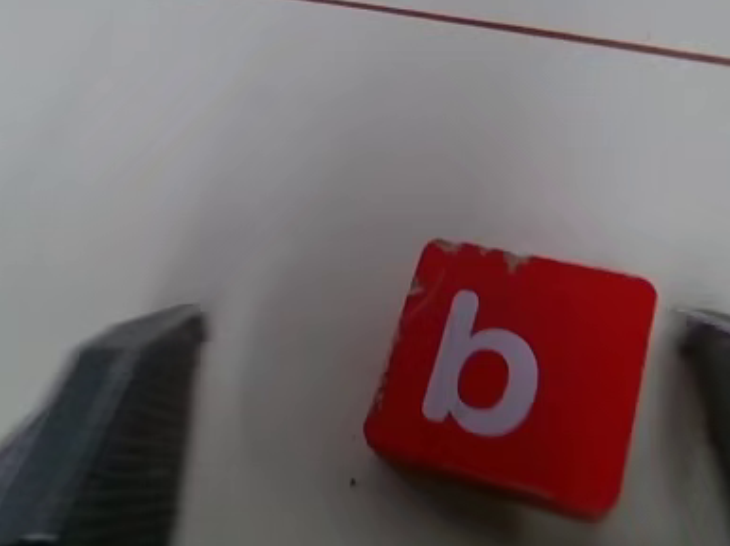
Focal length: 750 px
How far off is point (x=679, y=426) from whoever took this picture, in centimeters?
9.7 cm
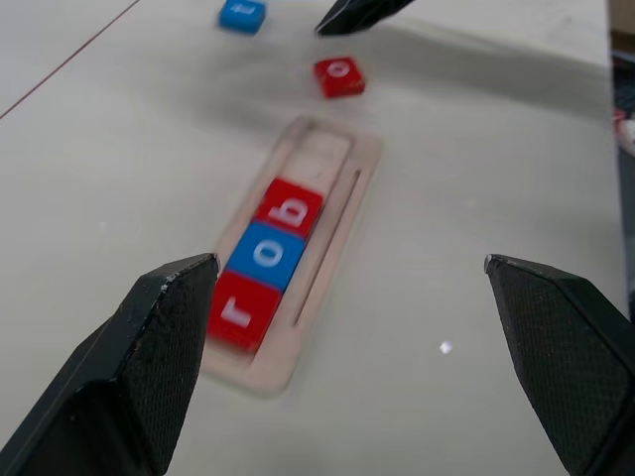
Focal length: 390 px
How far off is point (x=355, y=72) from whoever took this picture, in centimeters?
26.9 cm
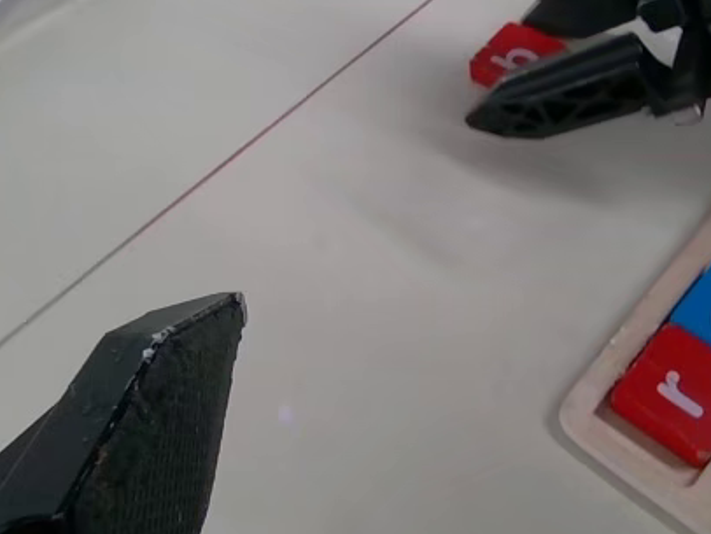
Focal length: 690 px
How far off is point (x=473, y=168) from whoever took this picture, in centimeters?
24.9 cm
